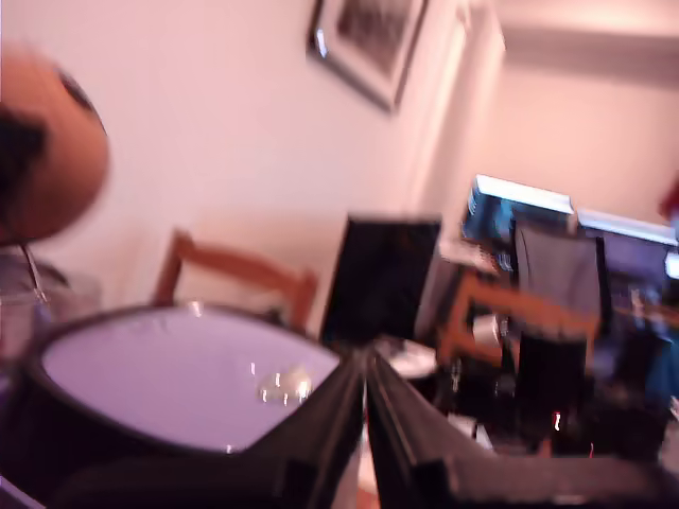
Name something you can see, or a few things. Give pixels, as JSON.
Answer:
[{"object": "small shiny metal button", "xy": [281, 385]}]

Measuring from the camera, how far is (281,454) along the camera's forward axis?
80mm

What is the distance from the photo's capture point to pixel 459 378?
1.801 feet

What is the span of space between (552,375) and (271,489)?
1.691 ft

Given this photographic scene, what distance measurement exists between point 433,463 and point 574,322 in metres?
1.189

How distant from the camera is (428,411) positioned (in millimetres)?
94

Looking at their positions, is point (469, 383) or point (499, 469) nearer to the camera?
point (499, 469)

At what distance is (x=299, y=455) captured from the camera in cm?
7.9

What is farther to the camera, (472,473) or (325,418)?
(325,418)

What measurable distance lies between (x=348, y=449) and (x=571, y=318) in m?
1.160

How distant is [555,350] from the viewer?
0.504 meters

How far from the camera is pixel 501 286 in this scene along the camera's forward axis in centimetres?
123.1

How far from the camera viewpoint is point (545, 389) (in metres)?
0.506

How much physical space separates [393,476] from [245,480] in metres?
0.044

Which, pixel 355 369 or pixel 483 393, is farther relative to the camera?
pixel 483 393

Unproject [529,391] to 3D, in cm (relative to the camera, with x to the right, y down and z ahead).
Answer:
(19.8, 14.8, 51.2)

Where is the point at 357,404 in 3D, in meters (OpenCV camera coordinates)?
(0.003, 0.035, 0.110)

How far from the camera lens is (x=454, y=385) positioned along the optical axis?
21.55 inches
